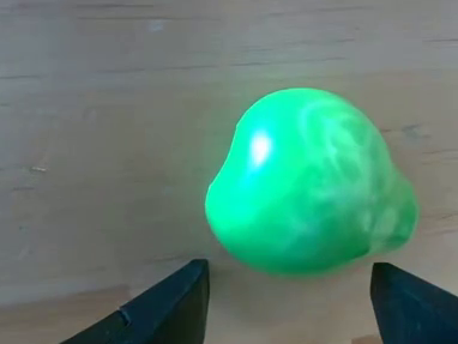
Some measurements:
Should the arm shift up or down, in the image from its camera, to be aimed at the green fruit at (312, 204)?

Nudge it up.

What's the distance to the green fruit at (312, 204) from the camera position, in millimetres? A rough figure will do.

Close to 81 millimeters.

